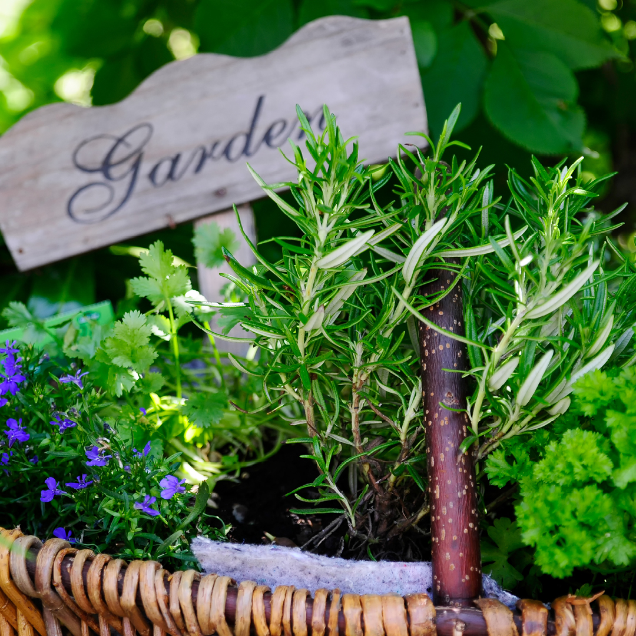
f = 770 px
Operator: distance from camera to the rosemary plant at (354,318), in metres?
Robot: 0.371 metres
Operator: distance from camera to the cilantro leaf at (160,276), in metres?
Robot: 0.428 metres
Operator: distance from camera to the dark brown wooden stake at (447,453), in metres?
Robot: 0.346 metres
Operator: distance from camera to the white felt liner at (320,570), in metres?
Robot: 0.370 metres
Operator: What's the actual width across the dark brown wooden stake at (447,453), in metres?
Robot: 0.018 metres
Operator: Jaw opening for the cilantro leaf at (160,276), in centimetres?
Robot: 3.2 centimetres
